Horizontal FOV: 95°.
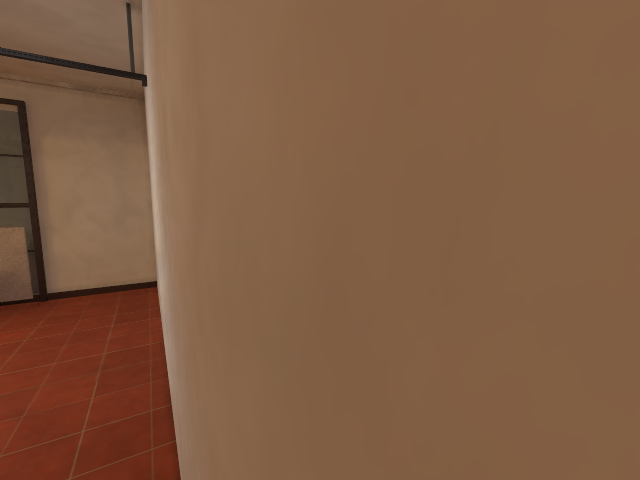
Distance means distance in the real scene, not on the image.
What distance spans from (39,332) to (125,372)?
62.56 inches

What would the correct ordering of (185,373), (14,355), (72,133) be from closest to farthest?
(185,373), (14,355), (72,133)

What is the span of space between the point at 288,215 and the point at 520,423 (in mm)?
121

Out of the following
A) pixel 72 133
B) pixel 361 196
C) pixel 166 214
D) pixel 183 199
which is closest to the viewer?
pixel 361 196

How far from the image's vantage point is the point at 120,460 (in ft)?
5.19

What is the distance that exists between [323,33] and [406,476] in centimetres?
15.7

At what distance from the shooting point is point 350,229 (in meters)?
0.11

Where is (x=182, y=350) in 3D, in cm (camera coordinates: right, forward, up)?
(-40.1, 85.9, -32.2)

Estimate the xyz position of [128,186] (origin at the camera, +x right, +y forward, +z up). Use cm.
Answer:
(-296.0, 455.7, 82.7)

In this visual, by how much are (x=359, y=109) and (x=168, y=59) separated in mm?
791

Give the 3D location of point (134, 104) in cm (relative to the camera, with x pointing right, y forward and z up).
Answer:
(-282.2, 448.4, 206.1)

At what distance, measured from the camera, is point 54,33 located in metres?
2.86

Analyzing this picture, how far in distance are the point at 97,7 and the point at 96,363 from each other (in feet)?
9.90

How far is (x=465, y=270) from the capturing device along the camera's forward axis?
0.226 ft

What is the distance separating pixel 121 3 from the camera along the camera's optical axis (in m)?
2.42

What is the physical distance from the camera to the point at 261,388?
0.698 ft

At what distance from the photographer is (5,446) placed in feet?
5.48

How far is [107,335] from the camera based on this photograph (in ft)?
10.09

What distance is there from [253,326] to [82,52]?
14.628 ft

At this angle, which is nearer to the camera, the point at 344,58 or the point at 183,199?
the point at 344,58

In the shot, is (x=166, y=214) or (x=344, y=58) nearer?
(x=344, y=58)

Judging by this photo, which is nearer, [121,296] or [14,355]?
[14,355]

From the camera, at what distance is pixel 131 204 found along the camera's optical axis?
460.2cm
